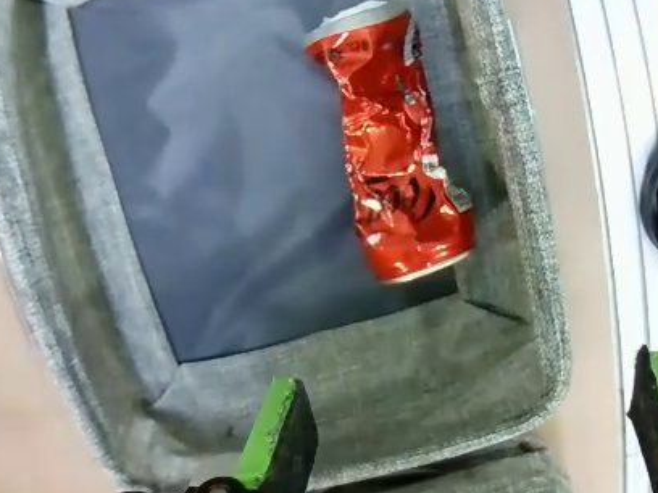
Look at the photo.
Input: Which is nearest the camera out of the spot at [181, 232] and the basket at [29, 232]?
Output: The basket at [29, 232].
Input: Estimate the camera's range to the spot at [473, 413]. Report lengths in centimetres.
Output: 25.5 cm.
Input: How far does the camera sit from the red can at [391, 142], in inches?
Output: 9.6 in.
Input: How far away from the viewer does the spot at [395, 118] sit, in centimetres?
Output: 24.2 cm.
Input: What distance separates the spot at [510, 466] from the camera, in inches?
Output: 11.4 in.
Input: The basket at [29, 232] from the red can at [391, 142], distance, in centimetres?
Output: 16.3 cm.
